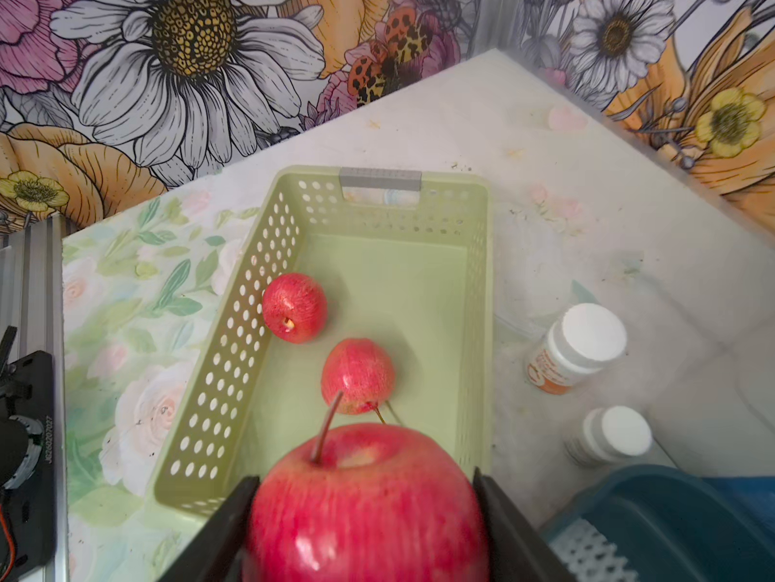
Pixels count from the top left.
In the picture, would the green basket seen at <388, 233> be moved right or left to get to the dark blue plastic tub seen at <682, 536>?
right
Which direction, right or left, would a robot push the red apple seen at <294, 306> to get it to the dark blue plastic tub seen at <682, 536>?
right
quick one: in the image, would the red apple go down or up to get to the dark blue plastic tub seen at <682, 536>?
down
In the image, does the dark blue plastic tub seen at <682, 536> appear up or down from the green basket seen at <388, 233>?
down
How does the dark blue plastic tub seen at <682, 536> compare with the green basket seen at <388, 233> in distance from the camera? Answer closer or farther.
closer
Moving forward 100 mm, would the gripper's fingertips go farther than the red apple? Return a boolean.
false
